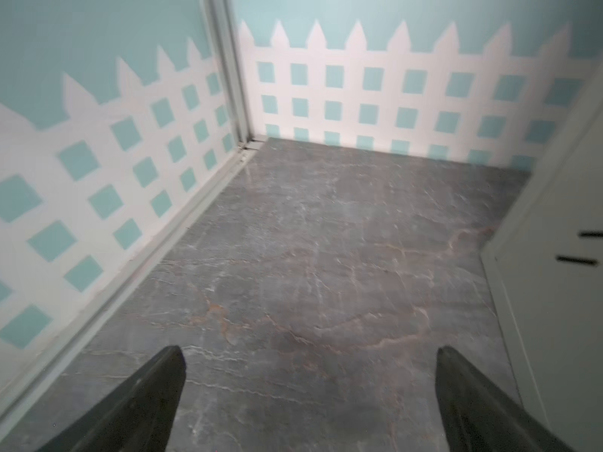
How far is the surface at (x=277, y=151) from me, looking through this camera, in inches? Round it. approximately 17 in
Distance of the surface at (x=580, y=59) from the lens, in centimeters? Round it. approximately 29 cm
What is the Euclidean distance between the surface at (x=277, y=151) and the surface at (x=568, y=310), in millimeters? approximately 375 mm
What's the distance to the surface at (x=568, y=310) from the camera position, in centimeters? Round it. approximately 15 cm
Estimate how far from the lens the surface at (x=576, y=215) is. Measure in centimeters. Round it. approximately 15 cm
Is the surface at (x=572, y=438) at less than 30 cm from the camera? yep
